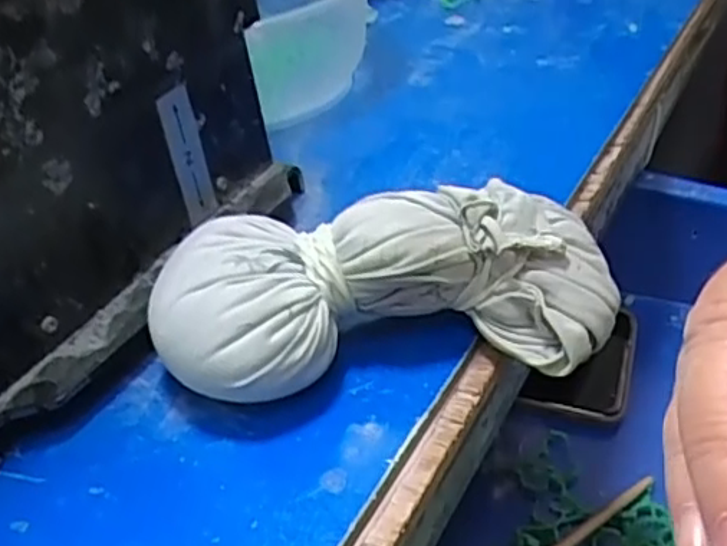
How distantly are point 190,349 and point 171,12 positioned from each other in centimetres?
10.8

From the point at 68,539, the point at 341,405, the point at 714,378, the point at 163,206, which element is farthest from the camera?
the point at 163,206

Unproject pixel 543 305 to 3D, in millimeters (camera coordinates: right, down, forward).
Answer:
(54, 10, 241)

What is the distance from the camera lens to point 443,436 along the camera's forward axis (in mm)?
238

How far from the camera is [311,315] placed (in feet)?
0.777

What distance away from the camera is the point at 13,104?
0.220 m

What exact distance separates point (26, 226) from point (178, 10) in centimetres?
8.3

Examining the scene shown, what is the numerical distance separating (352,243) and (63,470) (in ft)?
0.355

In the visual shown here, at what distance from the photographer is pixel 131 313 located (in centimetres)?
26.7

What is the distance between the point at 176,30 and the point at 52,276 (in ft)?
0.285

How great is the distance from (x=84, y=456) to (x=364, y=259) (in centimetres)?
10.2

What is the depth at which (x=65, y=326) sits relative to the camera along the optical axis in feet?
0.852

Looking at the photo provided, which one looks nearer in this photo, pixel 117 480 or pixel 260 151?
pixel 117 480

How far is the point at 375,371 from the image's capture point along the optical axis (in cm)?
25.4

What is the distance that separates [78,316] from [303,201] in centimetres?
10.7

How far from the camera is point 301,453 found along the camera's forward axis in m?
0.234

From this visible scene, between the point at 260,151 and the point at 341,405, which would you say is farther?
the point at 260,151

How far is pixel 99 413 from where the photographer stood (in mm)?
256

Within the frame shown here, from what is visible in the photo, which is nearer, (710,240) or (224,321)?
(224,321)

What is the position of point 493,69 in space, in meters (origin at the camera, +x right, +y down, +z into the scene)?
(0.064, -0.100, 0.399)

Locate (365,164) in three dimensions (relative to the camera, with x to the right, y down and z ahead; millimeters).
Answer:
(1, -47, 348)

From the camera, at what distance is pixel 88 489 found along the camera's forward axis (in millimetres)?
233

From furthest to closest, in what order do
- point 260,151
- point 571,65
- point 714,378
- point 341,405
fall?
point 571,65
point 260,151
point 341,405
point 714,378
